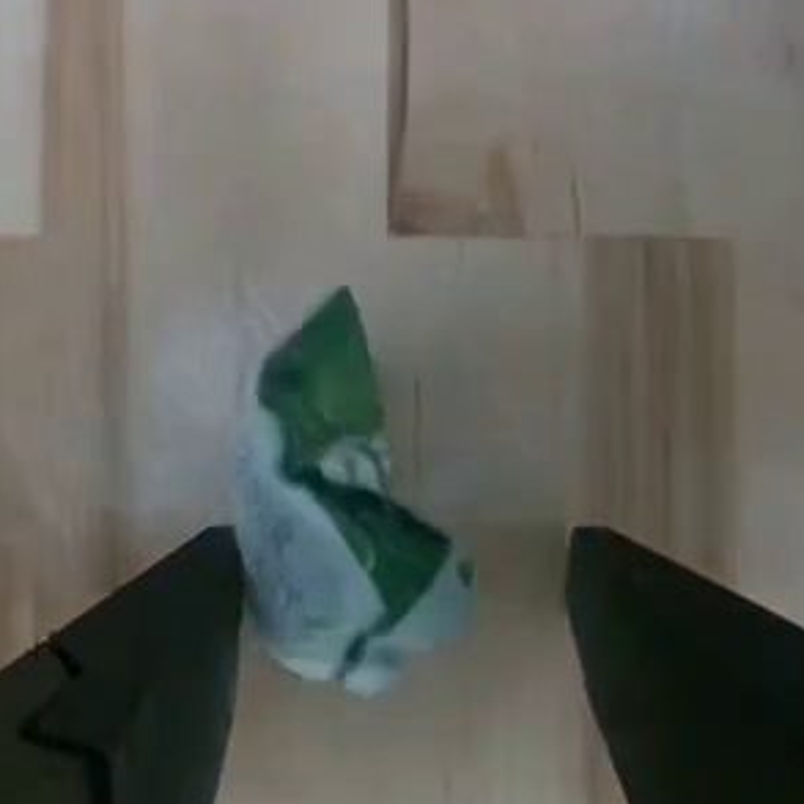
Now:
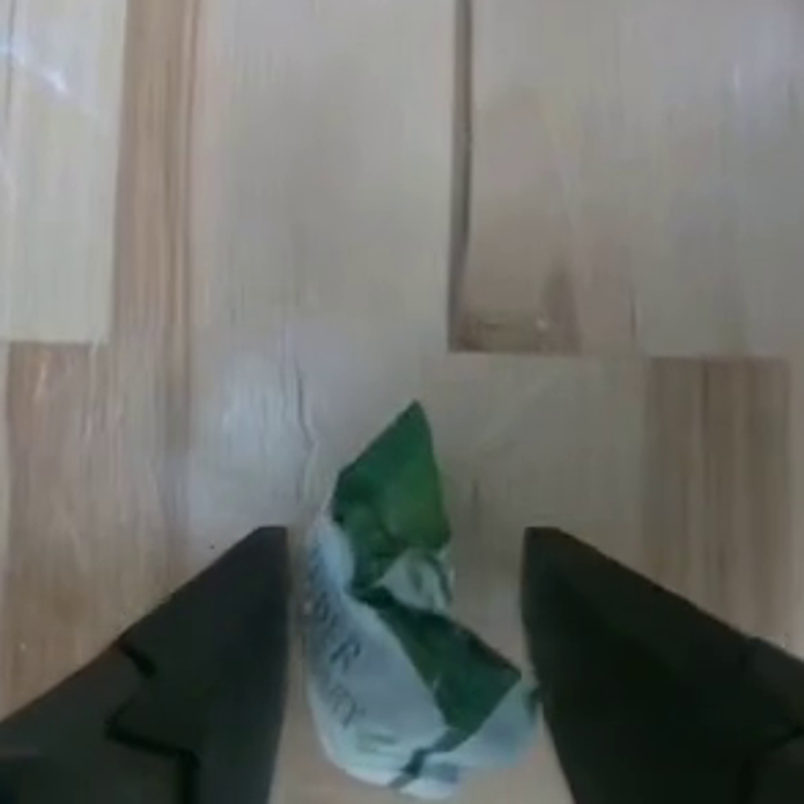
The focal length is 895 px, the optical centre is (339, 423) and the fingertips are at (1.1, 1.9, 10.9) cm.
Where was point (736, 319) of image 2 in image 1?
[679, 199]
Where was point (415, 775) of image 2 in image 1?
[355, 663]
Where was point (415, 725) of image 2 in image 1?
[352, 608]
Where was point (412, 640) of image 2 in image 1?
[346, 520]
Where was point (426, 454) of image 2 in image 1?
[358, 338]
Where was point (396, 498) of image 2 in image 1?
[328, 382]
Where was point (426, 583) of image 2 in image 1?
[360, 468]
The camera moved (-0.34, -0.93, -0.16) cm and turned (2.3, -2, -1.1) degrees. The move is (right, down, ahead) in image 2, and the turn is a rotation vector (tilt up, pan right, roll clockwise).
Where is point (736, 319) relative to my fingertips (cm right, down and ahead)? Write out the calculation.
Match in image 1: (679, 199)
Lens distortion: small
Corrected for the turn = (679, 199) rotated by (-2.3, 2, 1.1) degrees = (716, 241)
Parallax in y = 241 − 319 = -78 px
Pixels from centre = 241 − 423 = -182 px
Depth = (focal length × move down − pixels from centre × move ahead) ÷ parallax = (895 × (-0.93) − (-182) × (-0.16)) ÷ (-78) = (-832.35 − 29.12) ÷ (-78) = -861.47 ÷ (-78) = 11.0 cm
Right of the camera = (x − centre x) × depth ÷ focal length = (736 − 339) × 11.0 ÷ 895 = 4.9 cm
Down from the camera = (y − centre y) × depth ÷ focal length = (319 − 423) × 11.0 ÷ 895 = -1.3 cm
From the fingertips = (right, down, depth) − fingertips = (4.9, -1.3, 11.0) − (1.1, 1.9, 10.9) = (3.8, -3.2, 0.1) cm
If I closed now, would that point be between the fingertips? no
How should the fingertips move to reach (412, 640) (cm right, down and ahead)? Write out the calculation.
Match in image 1: (346, 520)
Lens distortion: small
Corrected for the turn = (346, 520) rotated by (-2.3, 2, 1.1) degrees = (375, 557)
Parallax in y = 557 − 640 = -83 px
Pixels from centre = 557 − 423 = 134 px
Depth = (focal length × move down − pixels from centre × move ahead) ÷ parallax = (895 × (-0.93) − 134 × (-0.16)) ÷ (-83) = (-832.35 − (-21.44)) ÷ (-83) = -810.91 ÷ (-83) = 9.8 cm
Right of the camera = (x − centre x) × depth ÷ focal length = (412 − 339) × 9.8 ÷ 895 = 0.8 cm
Down from the camera = (y − centre y) × depth ÷ focal length = (640 − 423) × 9.8 ÷ 895 = 2.4 cm
From the fingertips = (right, down, depth) − fingertips = (0.8, 2.4, 9.8) − (1.1, 1.9, 10.9) = (-0.3, 0.5, -1.1) cm
If I closed now, would that point be between the fingertips? yes
